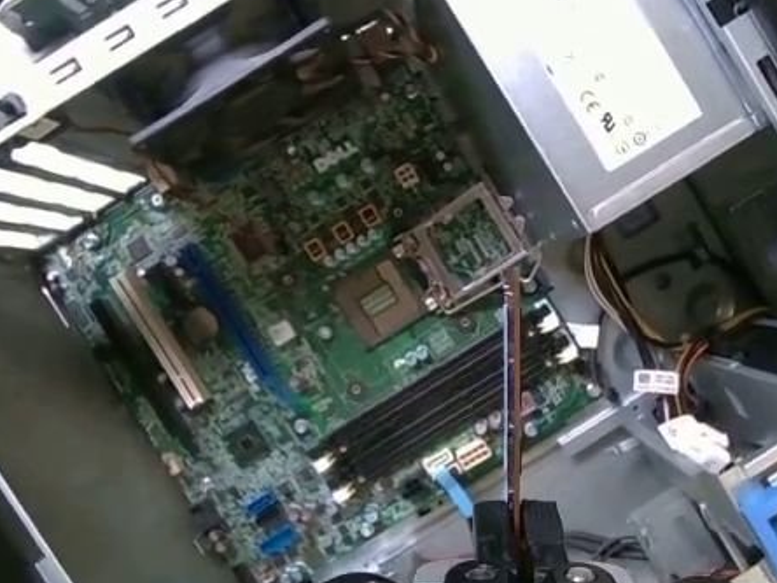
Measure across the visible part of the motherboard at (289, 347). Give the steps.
Real size: about 24.7 cm
Opposite edges: (146, 431), (514, 217)
Apparent size = sqrt((514 - 146)^2 + (431 - 217)^2) = 426 px
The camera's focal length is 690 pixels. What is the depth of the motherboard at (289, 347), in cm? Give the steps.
Depth = focal length * real size / apparent size = 690 * 24.7 / 426 = 40.0 cm
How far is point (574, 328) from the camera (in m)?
0.409
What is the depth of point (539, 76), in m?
0.259
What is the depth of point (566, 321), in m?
0.414
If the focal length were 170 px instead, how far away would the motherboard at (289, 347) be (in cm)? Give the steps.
Depth = focal length * real size / apparent size = 170 * 24.7 / 426 = 9.9 cm
